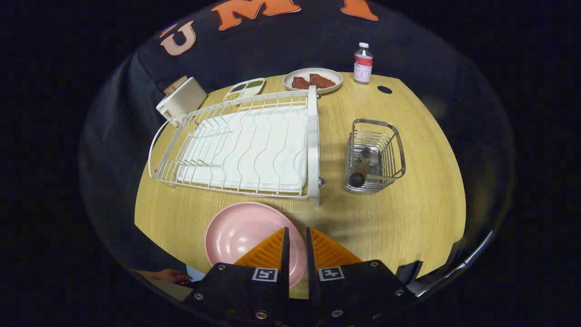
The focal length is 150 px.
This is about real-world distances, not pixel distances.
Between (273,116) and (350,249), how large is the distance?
357 millimetres

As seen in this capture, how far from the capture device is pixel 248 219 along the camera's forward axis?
0.227 meters

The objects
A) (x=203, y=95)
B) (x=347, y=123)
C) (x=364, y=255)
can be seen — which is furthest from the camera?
(x=203, y=95)

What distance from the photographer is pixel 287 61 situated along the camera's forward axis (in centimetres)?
46.8

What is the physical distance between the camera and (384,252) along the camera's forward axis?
0.577 feet

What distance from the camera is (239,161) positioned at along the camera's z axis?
29.3 cm

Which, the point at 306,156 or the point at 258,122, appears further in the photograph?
the point at 258,122

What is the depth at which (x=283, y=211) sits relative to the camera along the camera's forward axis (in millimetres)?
240

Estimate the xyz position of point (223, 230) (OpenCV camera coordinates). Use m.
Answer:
(-0.126, 0.123, 0.219)

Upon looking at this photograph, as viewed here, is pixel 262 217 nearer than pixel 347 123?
Yes

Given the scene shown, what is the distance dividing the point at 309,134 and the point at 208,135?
0.325 m

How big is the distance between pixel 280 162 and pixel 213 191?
16.1 centimetres

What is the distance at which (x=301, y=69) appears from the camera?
425mm

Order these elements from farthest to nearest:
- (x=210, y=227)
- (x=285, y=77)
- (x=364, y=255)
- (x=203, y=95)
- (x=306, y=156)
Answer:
(x=203, y=95) > (x=285, y=77) > (x=306, y=156) > (x=210, y=227) > (x=364, y=255)

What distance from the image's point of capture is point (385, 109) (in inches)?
12.34

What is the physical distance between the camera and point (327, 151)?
0.931 feet

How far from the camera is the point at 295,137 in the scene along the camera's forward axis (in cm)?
30.0

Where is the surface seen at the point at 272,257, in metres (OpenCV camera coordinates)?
(-0.017, 0.073, 0.089)

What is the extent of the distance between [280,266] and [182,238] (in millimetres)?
319

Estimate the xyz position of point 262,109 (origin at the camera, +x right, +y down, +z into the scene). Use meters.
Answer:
(-0.085, -0.180, 0.355)

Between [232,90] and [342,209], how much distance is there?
583mm

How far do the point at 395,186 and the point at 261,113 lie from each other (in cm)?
35.4
